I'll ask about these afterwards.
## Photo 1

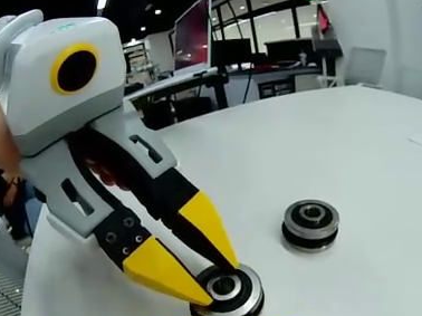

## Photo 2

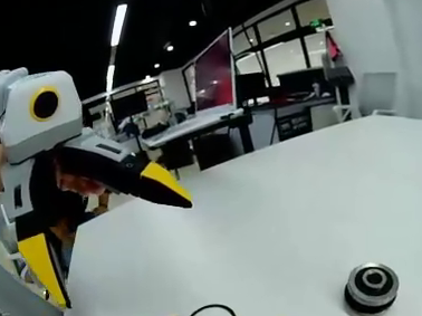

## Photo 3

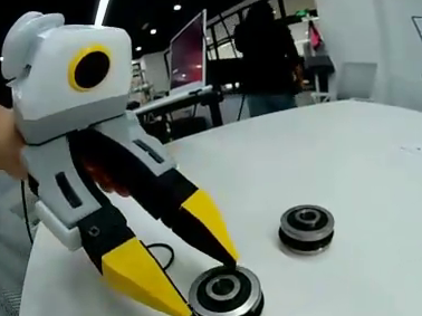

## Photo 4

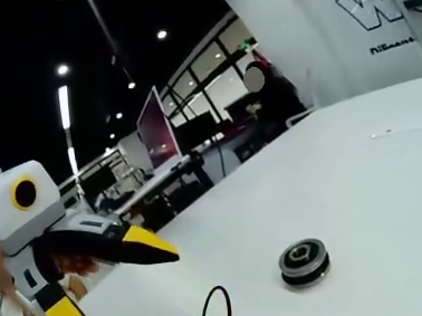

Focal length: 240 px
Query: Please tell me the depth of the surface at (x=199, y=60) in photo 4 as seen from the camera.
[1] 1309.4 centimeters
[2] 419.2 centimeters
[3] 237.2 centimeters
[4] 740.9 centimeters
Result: [2] 419.2 centimeters
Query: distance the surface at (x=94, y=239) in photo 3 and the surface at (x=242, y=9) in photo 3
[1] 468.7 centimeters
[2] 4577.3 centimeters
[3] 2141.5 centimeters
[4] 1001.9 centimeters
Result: [1] 468.7 centimeters
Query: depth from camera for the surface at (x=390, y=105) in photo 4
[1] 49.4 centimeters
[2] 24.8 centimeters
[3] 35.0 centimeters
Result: [1] 49.4 centimeters
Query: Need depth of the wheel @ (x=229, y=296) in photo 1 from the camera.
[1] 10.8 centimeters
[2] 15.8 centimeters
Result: [1] 10.8 centimeters
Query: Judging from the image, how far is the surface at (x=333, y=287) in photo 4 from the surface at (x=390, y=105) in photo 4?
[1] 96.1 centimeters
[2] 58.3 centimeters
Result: [2] 58.3 centimeters
